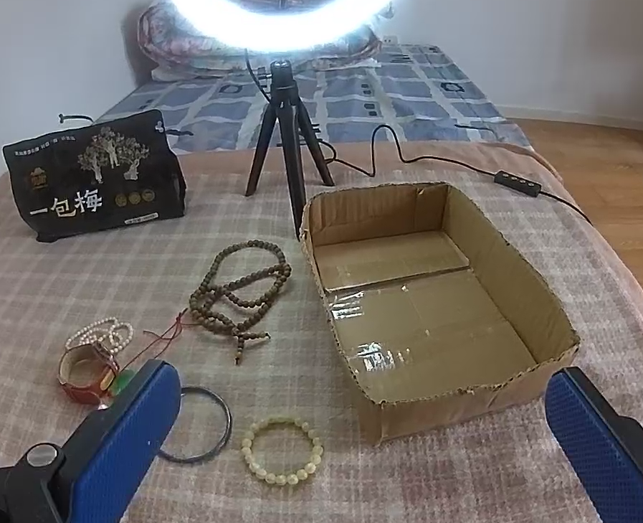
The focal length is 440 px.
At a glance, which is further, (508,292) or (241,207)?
(241,207)

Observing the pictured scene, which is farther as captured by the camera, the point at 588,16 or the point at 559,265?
the point at 588,16

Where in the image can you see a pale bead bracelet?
(282, 451)

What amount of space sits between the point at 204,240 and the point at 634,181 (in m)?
1.488

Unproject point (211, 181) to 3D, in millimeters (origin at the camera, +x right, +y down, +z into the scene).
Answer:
(-163, -115, 629)

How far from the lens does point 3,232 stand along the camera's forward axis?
1.803ft

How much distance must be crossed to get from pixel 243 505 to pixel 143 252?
0.329 metres

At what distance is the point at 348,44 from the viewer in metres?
1.159

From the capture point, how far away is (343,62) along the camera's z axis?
1.197 metres

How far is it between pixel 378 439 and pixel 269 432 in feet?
0.271

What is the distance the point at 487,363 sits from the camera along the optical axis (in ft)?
1.110

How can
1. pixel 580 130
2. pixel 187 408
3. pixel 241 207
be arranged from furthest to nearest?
pixel 580 130 → pixel 241 207 → pixel 187 408

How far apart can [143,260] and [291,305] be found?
196 mm

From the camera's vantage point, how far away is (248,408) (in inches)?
12.99

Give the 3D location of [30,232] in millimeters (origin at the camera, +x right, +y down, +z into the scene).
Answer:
(-434, -36, 551)

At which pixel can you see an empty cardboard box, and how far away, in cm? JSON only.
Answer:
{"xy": [442, 297], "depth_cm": 40.9}

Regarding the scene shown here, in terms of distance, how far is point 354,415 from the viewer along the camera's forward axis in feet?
1.052

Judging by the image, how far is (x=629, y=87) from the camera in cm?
156.4

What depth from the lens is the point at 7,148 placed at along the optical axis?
1.480ft
